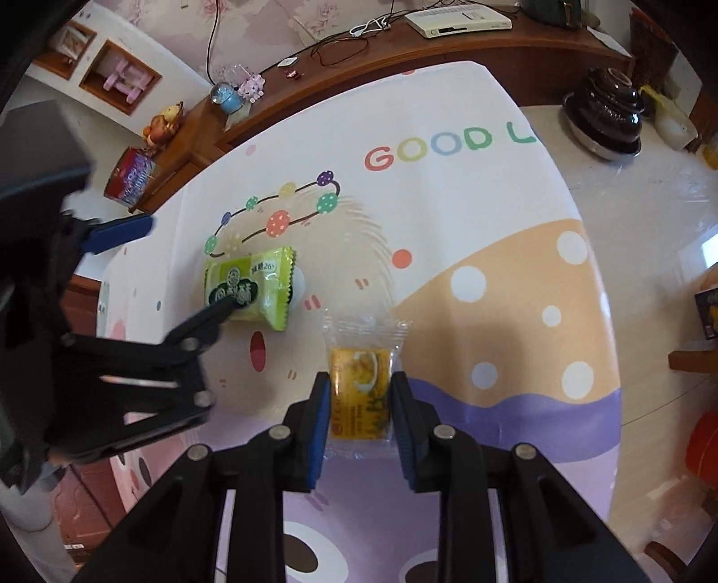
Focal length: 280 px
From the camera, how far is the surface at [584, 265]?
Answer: From the viewpoint of this photo, the surface at [584, 265] is 10 cm away.
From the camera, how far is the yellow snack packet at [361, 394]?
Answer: From the viewpoint of this photo, the yellow snack packet at [361, 394] is 11 cm away.
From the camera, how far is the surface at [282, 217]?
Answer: From the viewpoint of this photo, the surface at [282, 217] is 18 cm away.
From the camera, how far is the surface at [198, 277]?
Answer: From the viewpoint of this photo, the surface at [198, 277] is 20 cm away.
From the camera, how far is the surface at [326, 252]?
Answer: From the viewpoint of this photo, the surface at [326, 252] is 16 cm away.
